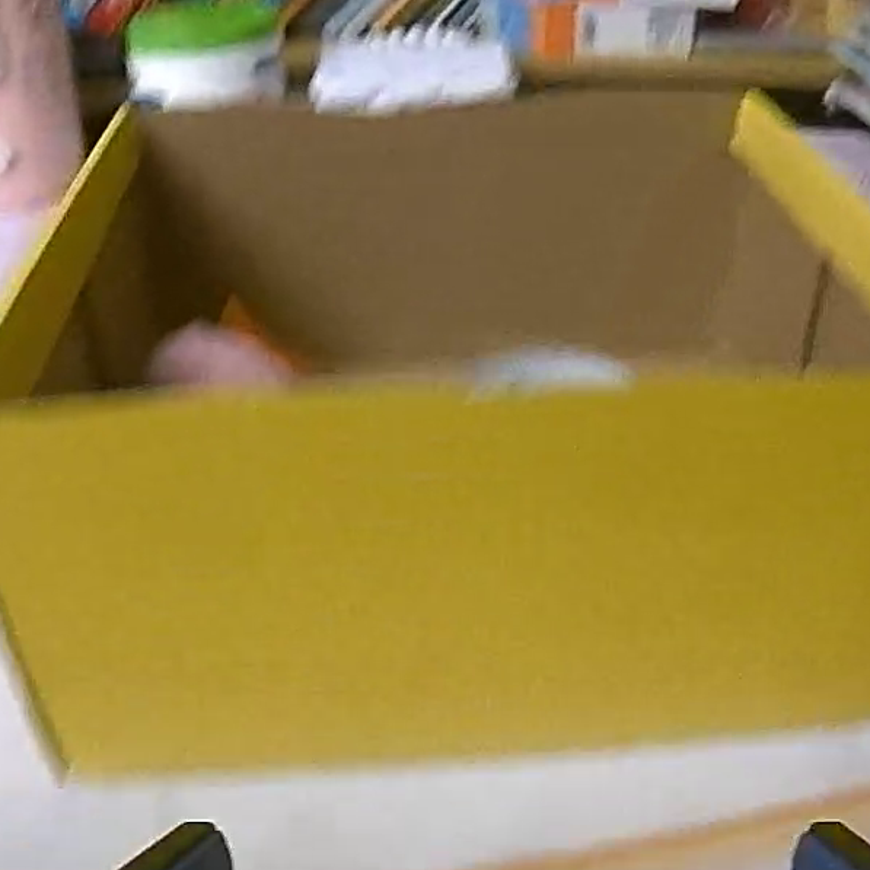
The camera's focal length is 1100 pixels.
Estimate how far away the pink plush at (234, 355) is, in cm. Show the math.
True size ≈ 4.3 cm
Opposite edges: (152, 354), (282, 357)
Apparent size = √((282 - 152)² + (357 - 354)²) = 130 px
Depth = focal length × true size / apparent size = 1100 × 4.3 / 130 = 36.4 cm
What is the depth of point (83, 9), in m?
0.664
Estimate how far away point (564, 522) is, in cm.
24.0
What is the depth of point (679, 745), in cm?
30.0
